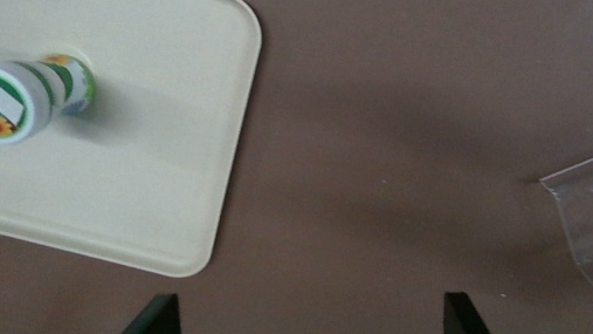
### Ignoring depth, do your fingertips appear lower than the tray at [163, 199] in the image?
Yes.

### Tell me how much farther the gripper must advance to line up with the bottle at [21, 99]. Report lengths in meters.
Approx. 0.156 m.

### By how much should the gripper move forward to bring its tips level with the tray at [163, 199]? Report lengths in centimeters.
Approx. 25.8 cm.

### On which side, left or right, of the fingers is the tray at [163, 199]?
Left.

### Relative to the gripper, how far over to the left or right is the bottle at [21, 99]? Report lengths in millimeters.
Left by 209 mm.

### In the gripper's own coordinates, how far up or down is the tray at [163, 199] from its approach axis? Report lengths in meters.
Down by 0.034 m.

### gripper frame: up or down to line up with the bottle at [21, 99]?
Up.

